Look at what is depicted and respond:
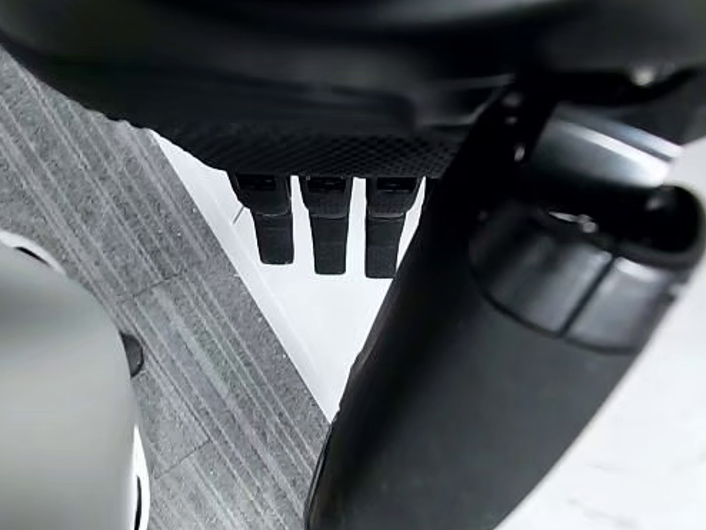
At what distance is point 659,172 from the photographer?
1.77 inches

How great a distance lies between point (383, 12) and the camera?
0.04 m

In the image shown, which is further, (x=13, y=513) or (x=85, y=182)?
(x=85, y=182)

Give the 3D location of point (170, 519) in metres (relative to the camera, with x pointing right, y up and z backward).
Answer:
(-0.231, -0.323, -0.512)

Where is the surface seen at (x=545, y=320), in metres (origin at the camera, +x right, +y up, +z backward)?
(0.019, -0.005, -0.041)

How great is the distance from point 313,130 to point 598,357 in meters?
0.05

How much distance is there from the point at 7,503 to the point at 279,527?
537 mm

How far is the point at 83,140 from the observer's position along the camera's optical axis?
559 millimetres

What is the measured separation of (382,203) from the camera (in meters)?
0.12

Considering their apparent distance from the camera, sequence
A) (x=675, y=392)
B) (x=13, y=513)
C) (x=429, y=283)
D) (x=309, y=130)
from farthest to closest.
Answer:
(x=675, y=392), (x=13, y=513), (x=309, y=130), (x=429, y=283)

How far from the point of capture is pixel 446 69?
4.7 centimetres

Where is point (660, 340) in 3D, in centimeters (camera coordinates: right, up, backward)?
(11.9, -2.9, -16.2)

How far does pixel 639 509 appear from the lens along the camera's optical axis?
0.21 m

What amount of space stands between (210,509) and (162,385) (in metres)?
0.18

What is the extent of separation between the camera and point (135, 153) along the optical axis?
581 millimetres

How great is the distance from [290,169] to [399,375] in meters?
0.05

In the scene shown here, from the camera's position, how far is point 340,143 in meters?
0.07

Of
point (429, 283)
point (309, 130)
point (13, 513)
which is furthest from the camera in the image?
point (13, 513)

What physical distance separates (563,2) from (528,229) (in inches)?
0.82

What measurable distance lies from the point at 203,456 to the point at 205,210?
0.33 meters

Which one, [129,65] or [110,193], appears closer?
[129,65]

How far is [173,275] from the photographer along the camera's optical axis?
0.57 meters

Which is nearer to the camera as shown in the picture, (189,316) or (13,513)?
(13,513)
